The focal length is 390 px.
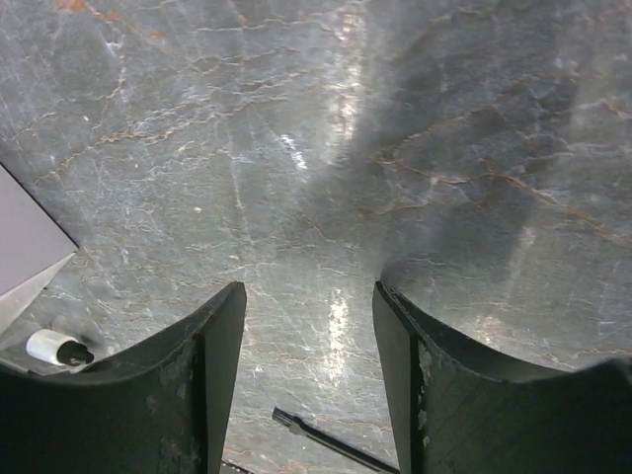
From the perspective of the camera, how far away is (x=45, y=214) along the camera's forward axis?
0.696ft

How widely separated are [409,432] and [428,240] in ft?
0.205

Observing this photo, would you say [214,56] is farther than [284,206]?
No

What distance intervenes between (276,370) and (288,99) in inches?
5.60

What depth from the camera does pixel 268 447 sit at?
254 millimetres

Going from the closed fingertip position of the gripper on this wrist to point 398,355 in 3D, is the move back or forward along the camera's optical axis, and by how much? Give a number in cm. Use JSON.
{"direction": "back", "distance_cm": 4.0}

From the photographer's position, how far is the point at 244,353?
0.210 metres

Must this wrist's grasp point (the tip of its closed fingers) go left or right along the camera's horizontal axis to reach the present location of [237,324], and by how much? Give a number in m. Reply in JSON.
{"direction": "left", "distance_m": 0.025}

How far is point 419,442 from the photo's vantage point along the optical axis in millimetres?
89

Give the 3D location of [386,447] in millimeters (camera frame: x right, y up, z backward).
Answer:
(39, -112, -204)

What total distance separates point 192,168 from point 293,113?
2.13 inches

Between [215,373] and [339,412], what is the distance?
0.122 metres

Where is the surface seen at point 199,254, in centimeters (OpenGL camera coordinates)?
(-5.4, -0.8, -18.3)

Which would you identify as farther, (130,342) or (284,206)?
(130,342)

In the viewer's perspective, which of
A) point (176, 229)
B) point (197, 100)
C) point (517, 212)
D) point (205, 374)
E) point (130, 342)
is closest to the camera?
point (205, 374)

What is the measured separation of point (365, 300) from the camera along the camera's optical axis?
15.8 cm

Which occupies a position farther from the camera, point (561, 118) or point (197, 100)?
point (197, 100)

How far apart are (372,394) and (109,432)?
15.3cm

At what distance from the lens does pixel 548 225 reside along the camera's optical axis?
0.116 meters

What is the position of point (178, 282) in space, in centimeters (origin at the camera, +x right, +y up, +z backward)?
(-7.1, -2.3, -20.1)

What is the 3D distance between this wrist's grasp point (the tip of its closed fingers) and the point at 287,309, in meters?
0.034

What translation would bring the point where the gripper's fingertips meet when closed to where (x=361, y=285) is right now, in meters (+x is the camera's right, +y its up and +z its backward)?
(0.021, 0.002, -0.006)

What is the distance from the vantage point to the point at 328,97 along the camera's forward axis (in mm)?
122

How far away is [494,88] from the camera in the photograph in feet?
0.340

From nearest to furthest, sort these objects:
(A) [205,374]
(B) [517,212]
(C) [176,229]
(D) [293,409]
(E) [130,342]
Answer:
(A) [205,374]
(B) [517,212]
(C) [176,229]
(D) [293,409]
(E) [130,342]

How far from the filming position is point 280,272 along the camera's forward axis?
0.168m

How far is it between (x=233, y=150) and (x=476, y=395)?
0.388 ft
